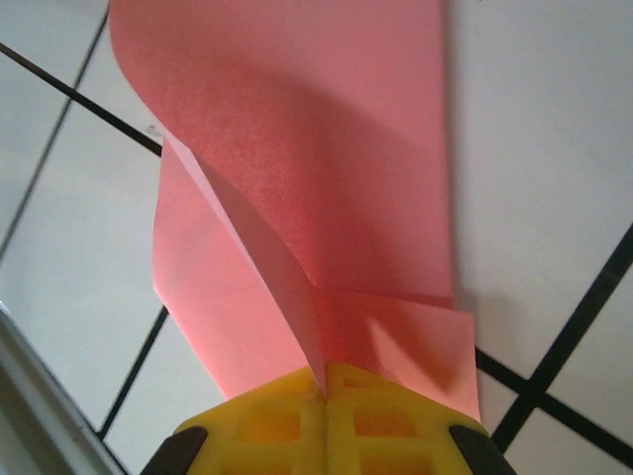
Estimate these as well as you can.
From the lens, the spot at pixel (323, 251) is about 10.8 cm away.
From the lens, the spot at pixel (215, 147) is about 12.7 cm away.
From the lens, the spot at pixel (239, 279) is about 12.4 cm away.
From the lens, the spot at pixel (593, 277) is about 8.2 cm away.
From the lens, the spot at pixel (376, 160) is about 10.3 cm away.
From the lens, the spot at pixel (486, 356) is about 9.0 cm away.
